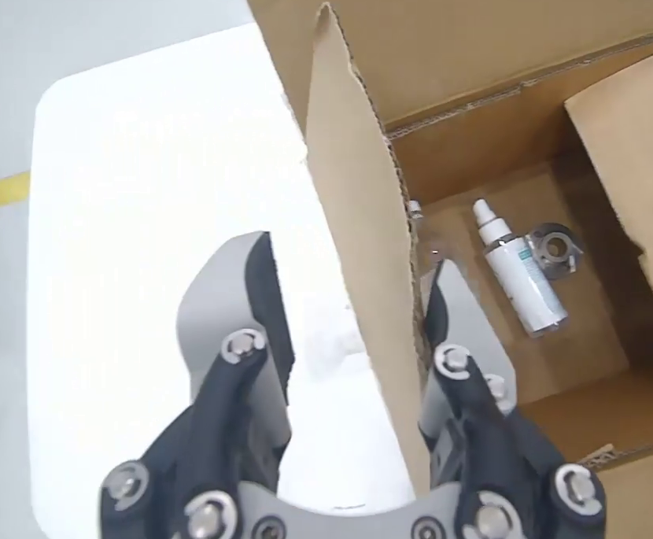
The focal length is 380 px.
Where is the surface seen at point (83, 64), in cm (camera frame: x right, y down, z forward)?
(-87.3, -73.3, 135.4)

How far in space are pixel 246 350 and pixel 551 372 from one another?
1.090 feet

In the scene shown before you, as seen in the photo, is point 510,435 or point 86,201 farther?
point 86,201

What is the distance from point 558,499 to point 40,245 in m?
0.584

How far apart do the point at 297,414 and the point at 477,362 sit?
1.060ft

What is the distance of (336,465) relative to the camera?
1.206ft

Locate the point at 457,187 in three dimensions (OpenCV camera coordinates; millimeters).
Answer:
(127, -80, 357)

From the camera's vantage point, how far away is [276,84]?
1.503ft

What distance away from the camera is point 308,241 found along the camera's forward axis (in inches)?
16.34

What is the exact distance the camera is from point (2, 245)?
1.281 metres

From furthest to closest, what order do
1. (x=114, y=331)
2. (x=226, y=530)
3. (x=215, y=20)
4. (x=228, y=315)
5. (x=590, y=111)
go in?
(x=215, y=20)
(x=114, y=331)
(x=590, y=111)
(x=228, y=315)
(x=226, y=530)

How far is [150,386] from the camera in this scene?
42.0 centimetres

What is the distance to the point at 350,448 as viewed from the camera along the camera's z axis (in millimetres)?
368

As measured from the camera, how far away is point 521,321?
12.87 inches

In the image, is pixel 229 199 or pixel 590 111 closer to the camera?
pixel 590 111

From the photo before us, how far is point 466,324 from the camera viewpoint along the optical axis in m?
0.104

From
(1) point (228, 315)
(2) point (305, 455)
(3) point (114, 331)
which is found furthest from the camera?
(3) point (114, 331)

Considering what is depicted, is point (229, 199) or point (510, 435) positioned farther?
point (229, 199)

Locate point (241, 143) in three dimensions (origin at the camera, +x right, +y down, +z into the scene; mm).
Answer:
(-100, -150, 452)

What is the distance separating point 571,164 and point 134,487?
16.60 inches

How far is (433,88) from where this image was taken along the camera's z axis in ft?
0.763

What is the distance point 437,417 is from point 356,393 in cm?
30.2

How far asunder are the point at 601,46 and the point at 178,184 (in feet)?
1.407
